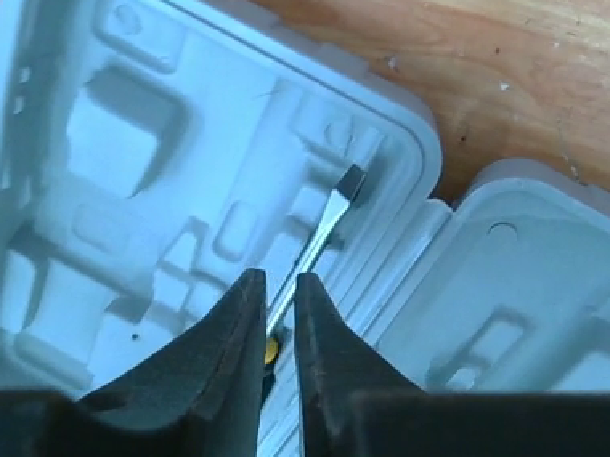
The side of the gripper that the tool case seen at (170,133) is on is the left.
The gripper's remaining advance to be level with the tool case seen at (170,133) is 6 centimetres.
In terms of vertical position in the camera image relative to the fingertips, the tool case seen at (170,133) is further up.
